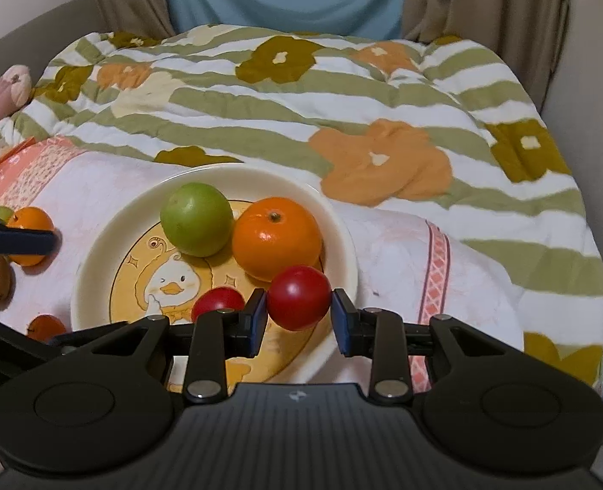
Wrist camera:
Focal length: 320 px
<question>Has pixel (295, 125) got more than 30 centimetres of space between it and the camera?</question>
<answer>yes</answer>
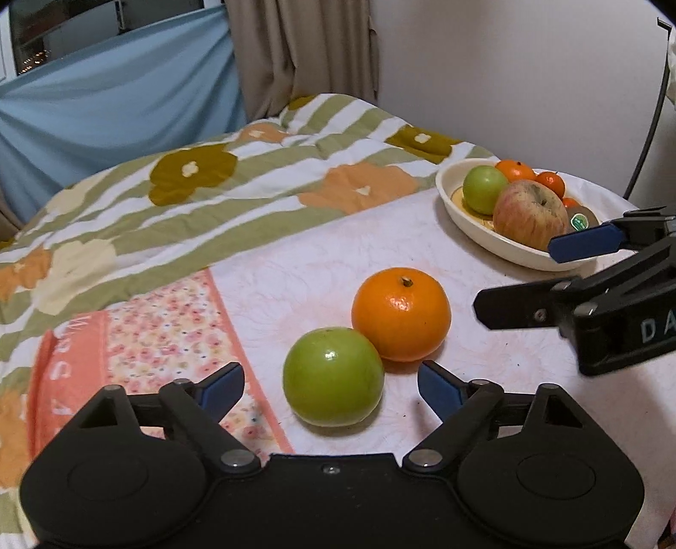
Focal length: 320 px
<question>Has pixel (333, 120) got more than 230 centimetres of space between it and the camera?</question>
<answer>no</answer>
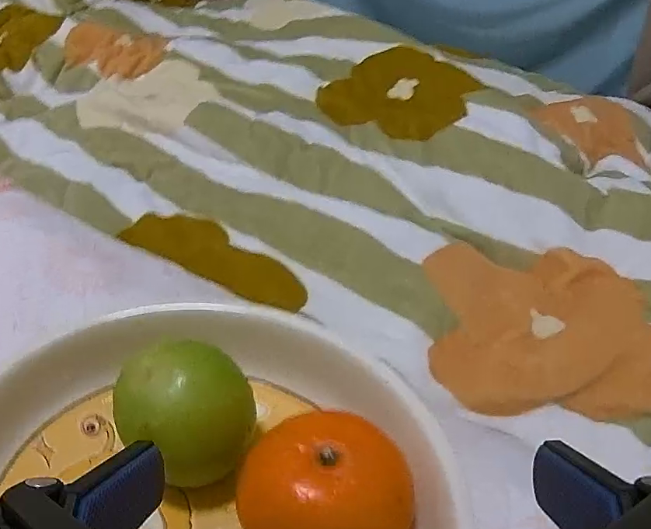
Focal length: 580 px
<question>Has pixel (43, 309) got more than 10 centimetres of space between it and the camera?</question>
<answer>yes</answer>
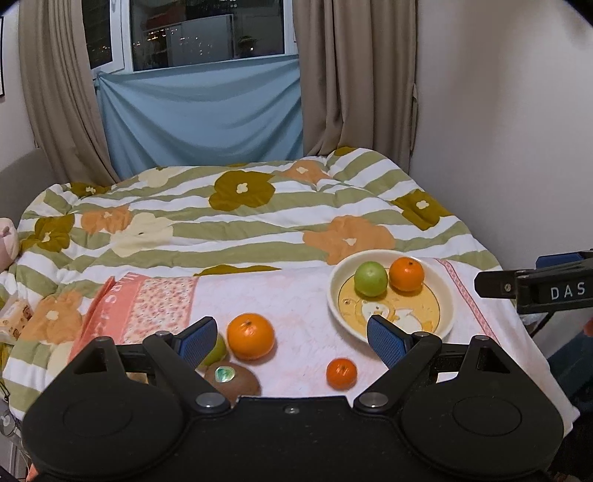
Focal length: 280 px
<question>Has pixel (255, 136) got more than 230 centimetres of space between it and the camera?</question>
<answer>no</answer>
